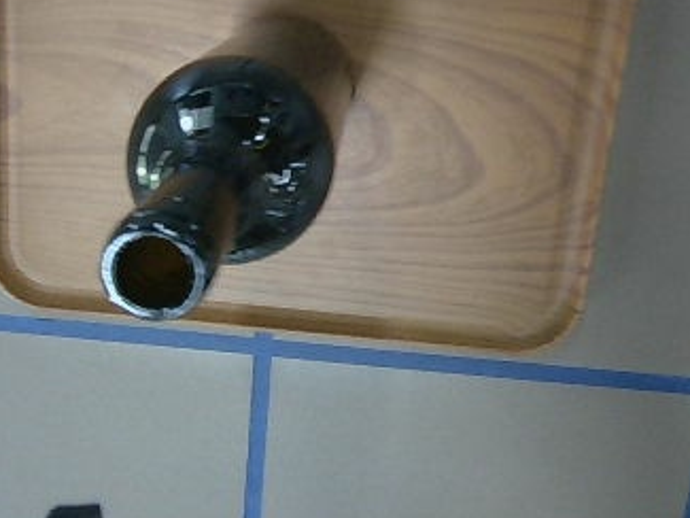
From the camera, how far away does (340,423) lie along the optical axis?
55.0 cm

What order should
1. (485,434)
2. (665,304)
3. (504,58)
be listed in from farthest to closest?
(485,434), (665,304), (504,58)

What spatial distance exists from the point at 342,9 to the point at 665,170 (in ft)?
0.58

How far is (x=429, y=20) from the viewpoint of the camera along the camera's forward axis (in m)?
0.47

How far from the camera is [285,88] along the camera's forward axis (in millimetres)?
323

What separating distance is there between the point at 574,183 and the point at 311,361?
168mm

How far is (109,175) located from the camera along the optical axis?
50.3 centimetres

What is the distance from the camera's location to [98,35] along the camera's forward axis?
476 mm

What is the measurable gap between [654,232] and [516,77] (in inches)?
4.23

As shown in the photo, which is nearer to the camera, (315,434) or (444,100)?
(444,100)

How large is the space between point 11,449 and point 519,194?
0.32 metres

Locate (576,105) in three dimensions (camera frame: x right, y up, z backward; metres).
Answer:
(0.113, 0.075, -0.478)

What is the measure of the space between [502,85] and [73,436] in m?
0.31

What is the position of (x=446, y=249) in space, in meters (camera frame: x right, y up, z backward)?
(0.052, 0.005, -0.508)

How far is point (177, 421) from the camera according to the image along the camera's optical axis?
0.56m

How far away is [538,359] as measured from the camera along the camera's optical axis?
0.53 metres

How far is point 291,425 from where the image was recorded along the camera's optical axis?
552 mm

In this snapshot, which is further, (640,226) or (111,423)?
(111,423)

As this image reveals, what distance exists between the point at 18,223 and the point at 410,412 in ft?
0.77

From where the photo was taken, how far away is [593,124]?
48.0cm

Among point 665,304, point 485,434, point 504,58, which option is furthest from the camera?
point 485,434

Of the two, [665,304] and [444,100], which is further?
[665,304]

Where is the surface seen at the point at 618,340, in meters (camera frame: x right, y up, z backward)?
(0.143, -0.042, -0.523)
